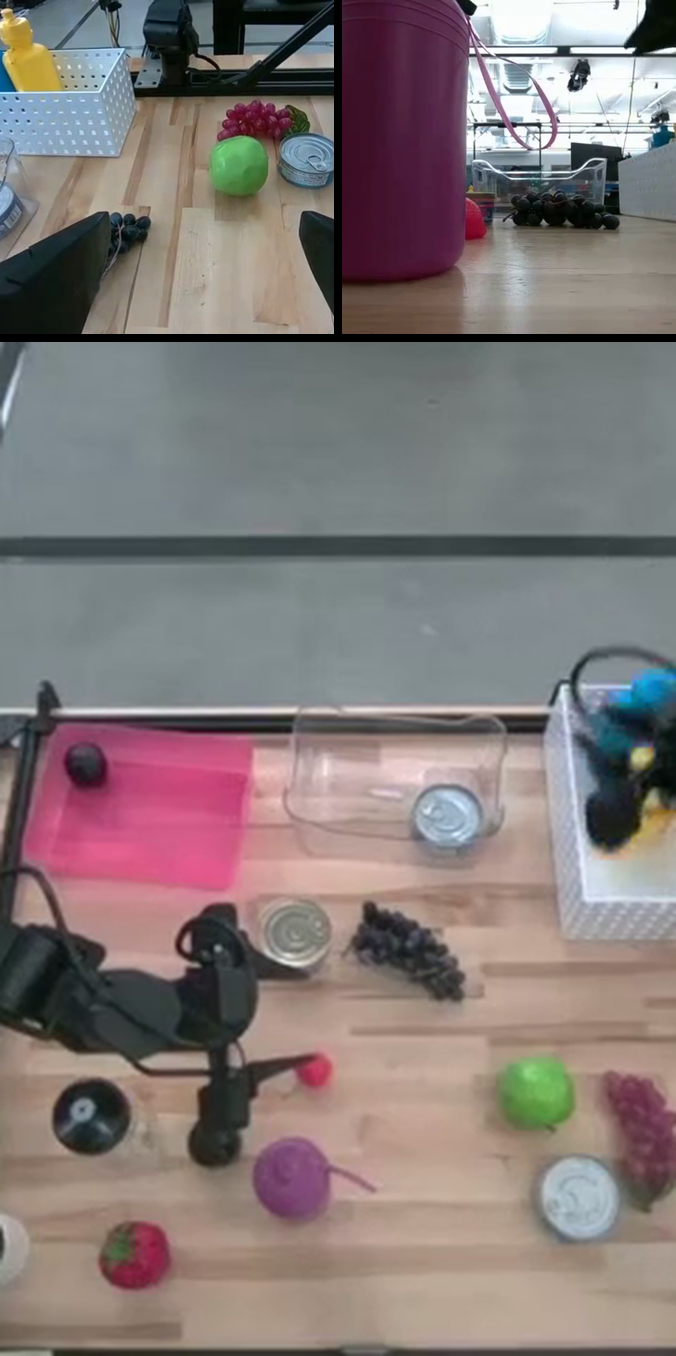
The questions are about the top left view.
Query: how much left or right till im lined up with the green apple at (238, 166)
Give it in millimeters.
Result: Right by 62 millimetres
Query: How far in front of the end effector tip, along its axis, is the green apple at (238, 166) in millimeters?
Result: 256 millimetres
